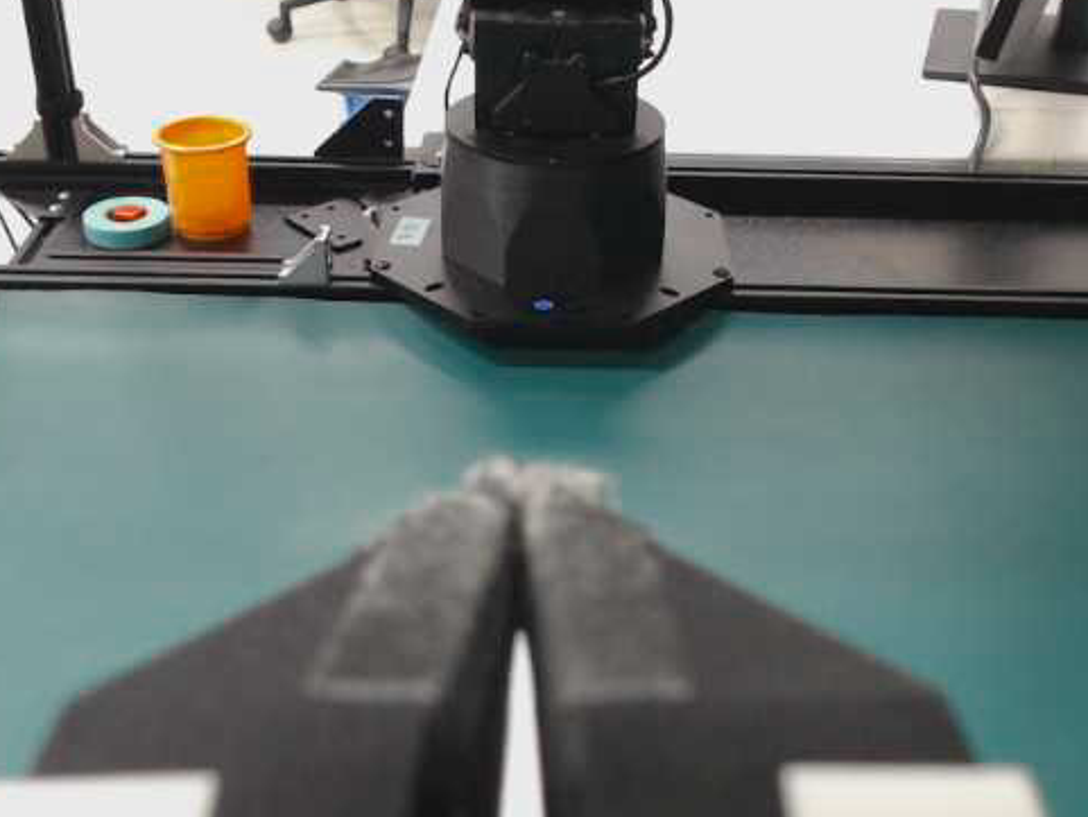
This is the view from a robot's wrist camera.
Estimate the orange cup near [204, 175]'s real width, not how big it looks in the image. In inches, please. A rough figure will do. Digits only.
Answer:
2
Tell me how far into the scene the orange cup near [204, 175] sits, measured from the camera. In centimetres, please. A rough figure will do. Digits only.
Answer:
88
